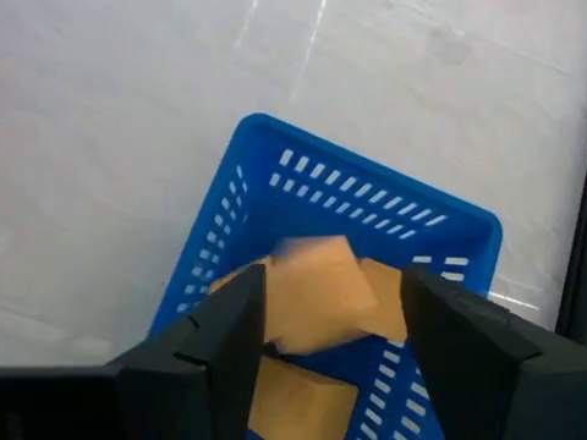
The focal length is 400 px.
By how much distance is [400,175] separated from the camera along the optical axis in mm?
150

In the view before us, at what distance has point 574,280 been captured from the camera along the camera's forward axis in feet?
0.710

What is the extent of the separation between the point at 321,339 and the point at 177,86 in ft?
0.484

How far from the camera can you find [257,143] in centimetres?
15.4

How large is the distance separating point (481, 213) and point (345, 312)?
0.213 feet

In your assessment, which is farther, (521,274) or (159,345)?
(521,274)

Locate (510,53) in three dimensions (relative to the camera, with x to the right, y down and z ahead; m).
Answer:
(0.133, -0.102, 0.237)

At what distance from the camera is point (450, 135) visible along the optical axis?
0.226m

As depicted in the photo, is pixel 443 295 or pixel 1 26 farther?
pixel 1 26

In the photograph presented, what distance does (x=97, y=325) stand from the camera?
191 millimetres

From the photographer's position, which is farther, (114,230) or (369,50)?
(369,50)

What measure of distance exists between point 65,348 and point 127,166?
0.298ft

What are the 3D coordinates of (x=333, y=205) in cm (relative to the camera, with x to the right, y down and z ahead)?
(1.9, -0.7, 19.0)

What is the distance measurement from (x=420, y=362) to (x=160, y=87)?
7.19 inches

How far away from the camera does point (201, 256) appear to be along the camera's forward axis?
14.8cm

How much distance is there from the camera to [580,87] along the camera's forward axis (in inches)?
9.45

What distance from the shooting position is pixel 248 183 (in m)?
0.175
